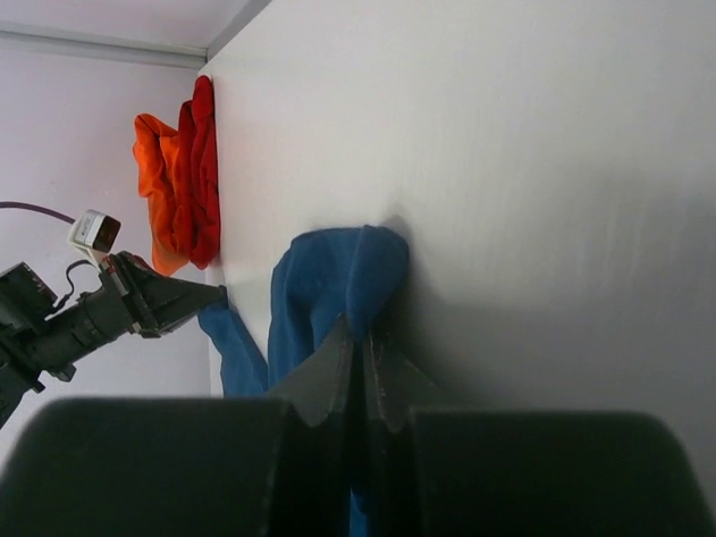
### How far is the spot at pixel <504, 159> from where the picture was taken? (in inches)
about 3.8 in

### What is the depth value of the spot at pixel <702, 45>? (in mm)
about 60 mm

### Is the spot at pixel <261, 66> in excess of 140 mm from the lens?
yes

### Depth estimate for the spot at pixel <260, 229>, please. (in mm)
about 333 mm

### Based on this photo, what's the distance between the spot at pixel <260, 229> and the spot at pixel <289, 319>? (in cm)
about 16.6 cm

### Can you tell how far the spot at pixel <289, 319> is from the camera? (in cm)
about 18.2 cm

